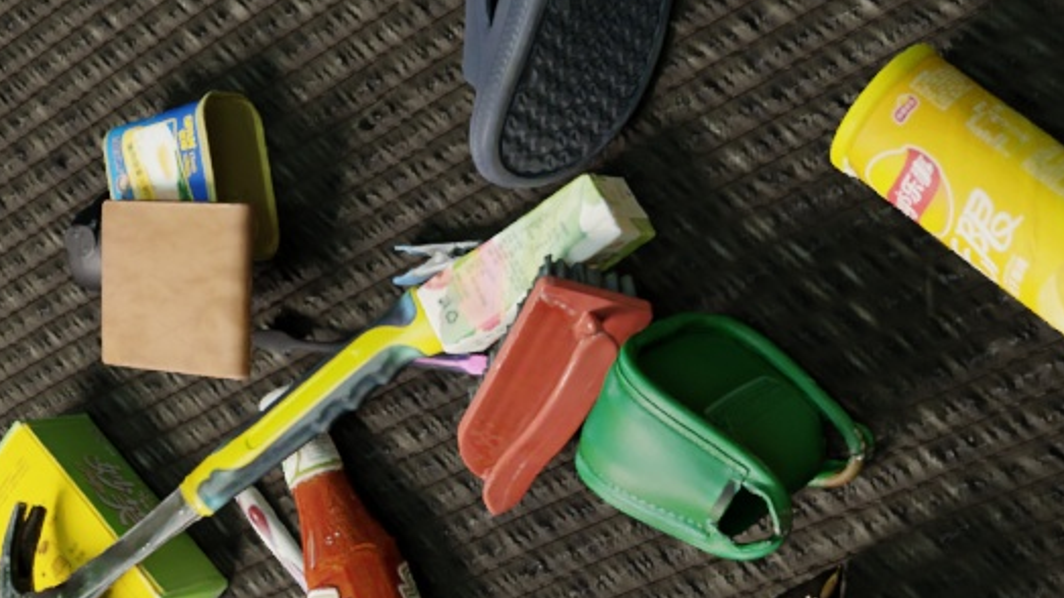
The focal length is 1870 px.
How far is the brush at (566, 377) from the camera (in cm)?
98.2
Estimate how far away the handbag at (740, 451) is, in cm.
91.6
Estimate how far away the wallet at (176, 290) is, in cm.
108.5
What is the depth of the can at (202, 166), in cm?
112.4
